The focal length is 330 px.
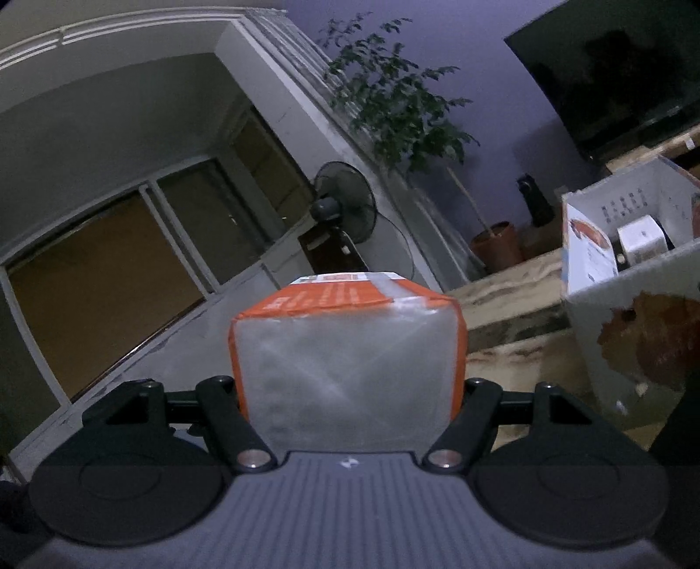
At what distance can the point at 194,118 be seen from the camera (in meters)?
2.531

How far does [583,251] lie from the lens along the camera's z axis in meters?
0.350

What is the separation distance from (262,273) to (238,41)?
6.525 ft

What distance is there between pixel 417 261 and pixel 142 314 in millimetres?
2174

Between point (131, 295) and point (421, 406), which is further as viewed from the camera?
point (131, 295)

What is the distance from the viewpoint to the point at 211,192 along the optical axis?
3.004m

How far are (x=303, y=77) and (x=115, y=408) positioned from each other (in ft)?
6.560

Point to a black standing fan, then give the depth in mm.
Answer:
(345, 210), 1667 mm

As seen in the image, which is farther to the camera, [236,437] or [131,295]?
[131,295]

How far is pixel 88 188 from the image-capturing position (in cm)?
209.6

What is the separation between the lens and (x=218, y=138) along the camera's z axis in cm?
297.0

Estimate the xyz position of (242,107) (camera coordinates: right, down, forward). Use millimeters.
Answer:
(-1027, -1689, 2609)

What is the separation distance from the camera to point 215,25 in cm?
139.7

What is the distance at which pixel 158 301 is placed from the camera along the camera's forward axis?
7.854ft

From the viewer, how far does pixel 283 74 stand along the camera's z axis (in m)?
1.603

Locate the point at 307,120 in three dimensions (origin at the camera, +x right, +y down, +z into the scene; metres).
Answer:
(-0.250, -0.936, 1.657)

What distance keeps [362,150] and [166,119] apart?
1.885m
